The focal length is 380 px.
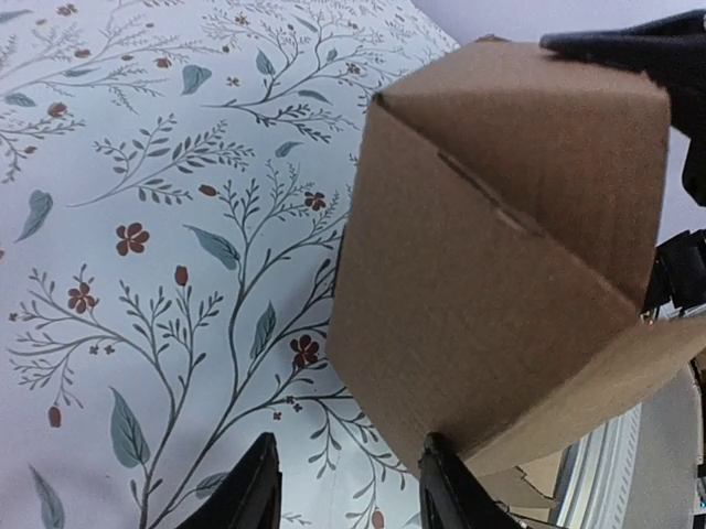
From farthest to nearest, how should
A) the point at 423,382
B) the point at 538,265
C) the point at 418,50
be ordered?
the point at 418,50 > the point at 423,382 > the point at 538,265

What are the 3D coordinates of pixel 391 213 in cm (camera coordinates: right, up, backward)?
(0.9, 1.0, -8.5)

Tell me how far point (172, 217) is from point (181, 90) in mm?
92

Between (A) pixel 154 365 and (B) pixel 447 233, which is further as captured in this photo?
(A) pixel 154 365

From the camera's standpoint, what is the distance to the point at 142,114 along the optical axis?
17.9cm

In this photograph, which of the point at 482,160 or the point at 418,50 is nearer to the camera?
the point at 482,160

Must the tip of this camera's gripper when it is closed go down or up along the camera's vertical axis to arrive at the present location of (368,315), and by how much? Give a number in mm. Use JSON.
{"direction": "up", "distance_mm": 36}

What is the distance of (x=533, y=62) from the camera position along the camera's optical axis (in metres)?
0.067

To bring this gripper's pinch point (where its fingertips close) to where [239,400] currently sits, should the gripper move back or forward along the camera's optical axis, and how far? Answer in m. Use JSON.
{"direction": "forward", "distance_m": 0.054}

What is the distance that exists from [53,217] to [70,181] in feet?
0.069

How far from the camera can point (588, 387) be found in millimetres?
65

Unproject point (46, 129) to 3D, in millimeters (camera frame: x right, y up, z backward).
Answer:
(-158, 67, -144)

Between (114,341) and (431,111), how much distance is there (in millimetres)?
141

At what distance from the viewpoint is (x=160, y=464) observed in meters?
0.118

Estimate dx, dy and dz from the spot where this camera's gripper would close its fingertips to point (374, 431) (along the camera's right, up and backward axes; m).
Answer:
(0.012, -0.032, -0.079)

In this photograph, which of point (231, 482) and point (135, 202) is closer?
point (231, 482)

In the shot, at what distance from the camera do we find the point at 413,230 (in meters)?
0.081

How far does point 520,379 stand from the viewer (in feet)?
0.225

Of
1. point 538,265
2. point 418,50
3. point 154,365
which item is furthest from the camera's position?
point 418,50

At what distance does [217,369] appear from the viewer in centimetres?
14.8

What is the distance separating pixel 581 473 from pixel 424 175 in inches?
12.31

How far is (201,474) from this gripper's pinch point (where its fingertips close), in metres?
0.075

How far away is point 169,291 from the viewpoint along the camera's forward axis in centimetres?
15.1

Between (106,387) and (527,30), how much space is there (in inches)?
25.47

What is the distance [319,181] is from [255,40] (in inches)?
5.53

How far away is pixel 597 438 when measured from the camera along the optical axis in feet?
0.880

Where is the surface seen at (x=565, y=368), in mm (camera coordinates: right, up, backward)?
(40, -20, -60)
